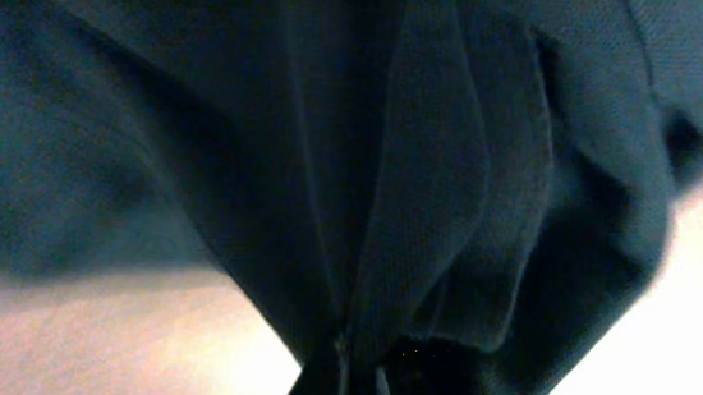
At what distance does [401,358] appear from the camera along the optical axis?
0.07 meters

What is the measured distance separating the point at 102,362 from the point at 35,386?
0.03 metres

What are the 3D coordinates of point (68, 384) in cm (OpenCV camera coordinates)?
(-10.8, 7.1, 16.1)

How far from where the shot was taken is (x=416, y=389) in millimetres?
61

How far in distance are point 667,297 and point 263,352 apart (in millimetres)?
147

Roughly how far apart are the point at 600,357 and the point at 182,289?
0.506ft

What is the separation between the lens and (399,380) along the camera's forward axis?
0.210 feet

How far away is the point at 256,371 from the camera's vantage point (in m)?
0.16

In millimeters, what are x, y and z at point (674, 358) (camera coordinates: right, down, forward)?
(121, 61, 151)

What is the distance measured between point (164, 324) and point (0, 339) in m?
0.06

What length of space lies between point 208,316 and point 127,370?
1.62 inches

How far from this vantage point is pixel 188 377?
159mm

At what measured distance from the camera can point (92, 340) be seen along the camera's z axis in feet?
0.51

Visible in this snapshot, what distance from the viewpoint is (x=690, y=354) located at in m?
0.15

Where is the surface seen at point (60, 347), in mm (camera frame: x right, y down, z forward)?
(-109, 56, 157)

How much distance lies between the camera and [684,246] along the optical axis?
13.9 cm

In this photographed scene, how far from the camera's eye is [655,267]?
0.459ft

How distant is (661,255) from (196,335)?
0.17m
